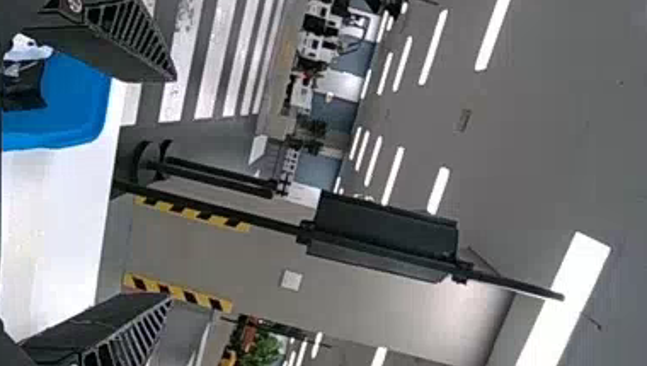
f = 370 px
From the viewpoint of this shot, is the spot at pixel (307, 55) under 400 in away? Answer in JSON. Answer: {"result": true}
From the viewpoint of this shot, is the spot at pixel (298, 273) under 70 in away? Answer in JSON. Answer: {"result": false}
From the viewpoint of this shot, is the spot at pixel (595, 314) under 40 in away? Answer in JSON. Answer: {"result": false}
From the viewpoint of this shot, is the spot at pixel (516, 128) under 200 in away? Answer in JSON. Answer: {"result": true}
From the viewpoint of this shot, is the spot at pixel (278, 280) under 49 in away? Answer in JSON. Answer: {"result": false}
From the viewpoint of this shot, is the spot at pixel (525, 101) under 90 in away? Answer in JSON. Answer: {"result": false}
